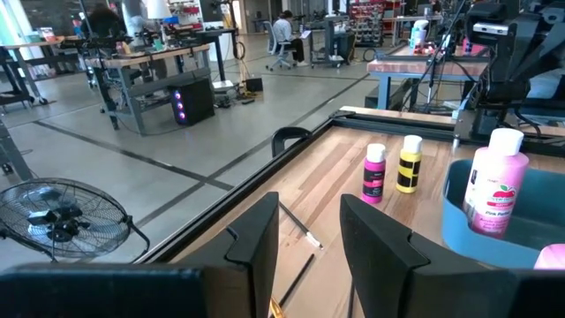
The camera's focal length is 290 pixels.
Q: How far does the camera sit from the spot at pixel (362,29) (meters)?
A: approx. 5.347 m
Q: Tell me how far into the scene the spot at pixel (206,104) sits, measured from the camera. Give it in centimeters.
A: approx. 364.5 cm
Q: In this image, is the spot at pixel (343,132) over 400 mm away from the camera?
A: yes
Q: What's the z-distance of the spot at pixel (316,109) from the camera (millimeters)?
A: approx. 3711 mm
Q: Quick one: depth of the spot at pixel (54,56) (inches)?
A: approx. 192.4 in
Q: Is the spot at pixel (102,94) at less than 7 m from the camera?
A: yes
